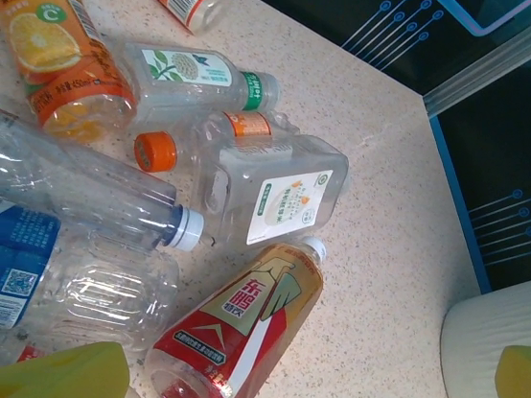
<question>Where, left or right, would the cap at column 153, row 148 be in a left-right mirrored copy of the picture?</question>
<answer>right</answer>
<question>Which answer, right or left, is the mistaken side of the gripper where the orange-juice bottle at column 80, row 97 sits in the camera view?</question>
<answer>right</answer>
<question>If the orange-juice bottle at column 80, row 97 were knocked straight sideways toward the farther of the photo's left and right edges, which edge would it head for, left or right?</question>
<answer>right</answer>
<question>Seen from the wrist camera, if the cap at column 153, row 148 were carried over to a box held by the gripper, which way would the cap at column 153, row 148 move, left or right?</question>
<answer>right</answer>
